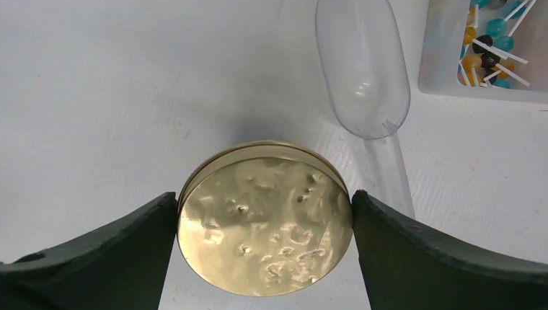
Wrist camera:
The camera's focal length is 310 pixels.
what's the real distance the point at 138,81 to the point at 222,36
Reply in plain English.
The point at 222,36 lies at a distance from the point at 138,81 of about 8.5 centimeters.
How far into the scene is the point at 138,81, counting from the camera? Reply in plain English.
The point at 138,81 lies at roughly 27.3 centimeters from the camera.
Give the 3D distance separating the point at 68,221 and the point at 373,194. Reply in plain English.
The distance of the point at 68,221 from the point at 373,194 is about 28.7 centimeters.
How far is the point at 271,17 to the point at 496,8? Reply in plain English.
The Euclidean distance from the point at 271,17 to the point at 496,8 measures 18.2 centimeters.
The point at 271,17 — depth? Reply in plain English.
The z-distance from the camera to the point at 271,17 is 26.8 centimeters.
